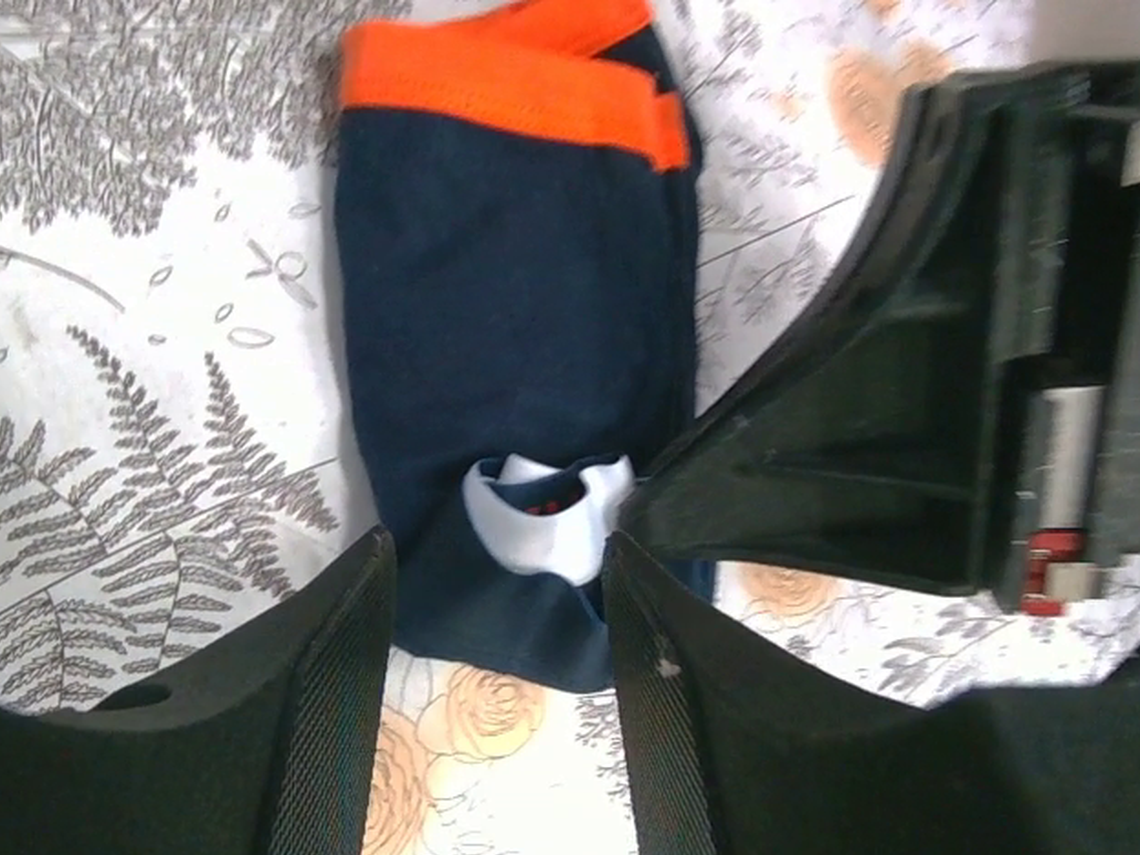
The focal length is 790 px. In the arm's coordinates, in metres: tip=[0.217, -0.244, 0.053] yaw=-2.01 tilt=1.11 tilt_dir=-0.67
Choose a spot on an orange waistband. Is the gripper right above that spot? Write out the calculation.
Orange waistband: at (506, 86)
Where the gripper would land: (455, 552)
Error right in the picture: about 0.009 m
Error up in the picture: about 0.113 m
Picture right, in the arm's axes = (cos(yaw), sin(yaw)) = (cos(-2.01), sin(-2.01)) = (-0.425, -0.905)
Picture up, in the arm's axes = (-sin(yaw), cos(yaw)) = (0.905, -0.425)
Move = error right * picture right + error up * picture up = 0.009 * (-0.425, -0.905) + 0.113 * (0.905, -0.425) = (0.098, -0.056) m
Goal = tip + move = (0.217, -0.244) + (0.098, -0.056) = (0.315, -0.300) m
Distance to move = sqrt(0.098^2 + (-0.056)^2) = 0.113 m
Lined up (within 0.02 m)? 0.113 >= 0.02, so no
